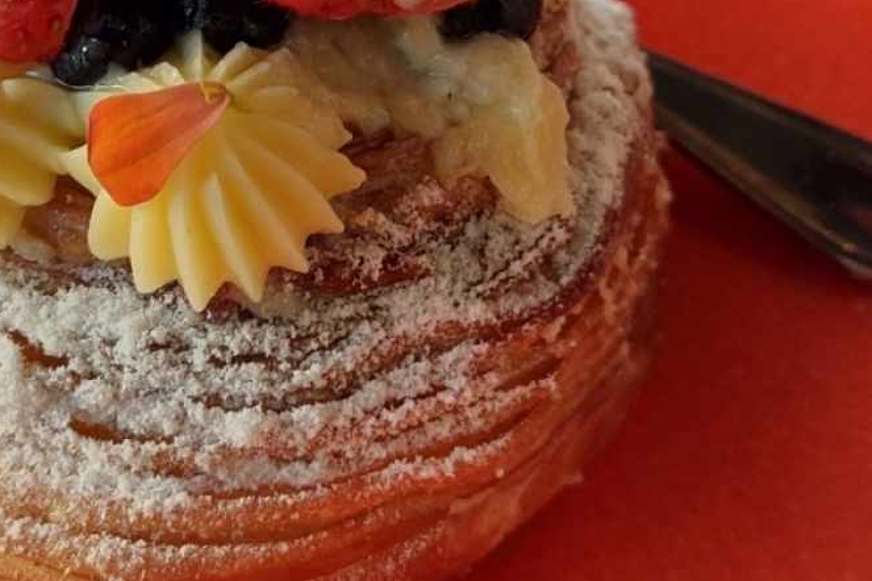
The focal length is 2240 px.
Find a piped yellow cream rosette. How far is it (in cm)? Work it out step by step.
Location: (212, 171)
Edges: (94, 199), (346, 134)
Apparent size = sqrt((346 - 94)^2 + (199 - 134)^2) = 260 px
Actual size ≈ 2.4 cm
Depth = focal length * actual size / apparent size = 2240 * 2.4 / 260 = 20.7 cm
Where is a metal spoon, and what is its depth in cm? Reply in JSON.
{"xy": [821, 180], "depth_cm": 24.9}
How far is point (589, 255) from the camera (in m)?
0.221
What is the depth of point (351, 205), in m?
0.214
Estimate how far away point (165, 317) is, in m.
0.211
